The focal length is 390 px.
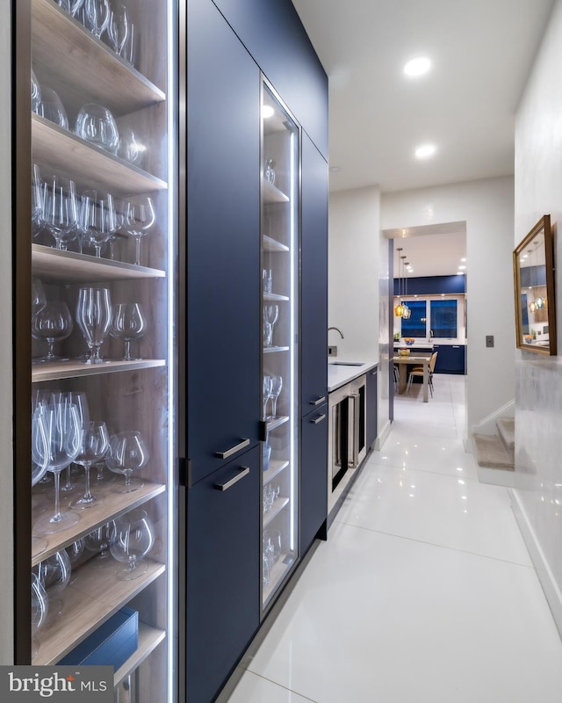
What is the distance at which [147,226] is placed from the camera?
1057 millimetres

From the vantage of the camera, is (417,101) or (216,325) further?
(417,101)

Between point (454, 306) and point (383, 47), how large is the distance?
423 inches

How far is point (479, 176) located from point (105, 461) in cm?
440

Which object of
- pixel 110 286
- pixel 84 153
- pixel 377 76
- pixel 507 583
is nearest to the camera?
pixel 84 153

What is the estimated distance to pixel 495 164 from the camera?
12.3ft

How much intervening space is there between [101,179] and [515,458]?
3.09 m

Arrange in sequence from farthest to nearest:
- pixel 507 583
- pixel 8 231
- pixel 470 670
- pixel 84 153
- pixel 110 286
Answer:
pixel 507 583
pixel 470 670
pixel 110 286
pixel 84 153
pixel 8 231

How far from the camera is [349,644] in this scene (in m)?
1.58

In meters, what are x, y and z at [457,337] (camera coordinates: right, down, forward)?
(5.36, -0.44, 11.87)

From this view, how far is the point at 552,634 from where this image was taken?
164cm

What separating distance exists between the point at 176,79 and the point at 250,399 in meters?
1.00

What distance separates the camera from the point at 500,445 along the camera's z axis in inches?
146

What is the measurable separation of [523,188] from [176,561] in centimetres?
288

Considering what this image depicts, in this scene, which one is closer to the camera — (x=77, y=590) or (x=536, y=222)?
(x=77, y=590)

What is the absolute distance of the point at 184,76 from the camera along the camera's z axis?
41.4 inches

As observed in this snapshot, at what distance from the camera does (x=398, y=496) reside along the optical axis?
9.97ft

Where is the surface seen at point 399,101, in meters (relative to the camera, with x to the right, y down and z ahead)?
(0.83, -1.75, 2.73)

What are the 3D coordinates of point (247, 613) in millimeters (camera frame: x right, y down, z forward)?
(-125, 966, 1437)

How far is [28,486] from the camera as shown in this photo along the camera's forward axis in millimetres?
669

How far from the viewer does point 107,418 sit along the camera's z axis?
44.4 inches

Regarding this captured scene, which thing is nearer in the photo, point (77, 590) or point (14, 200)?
point (14, 200)

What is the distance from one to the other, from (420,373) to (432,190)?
177 inches
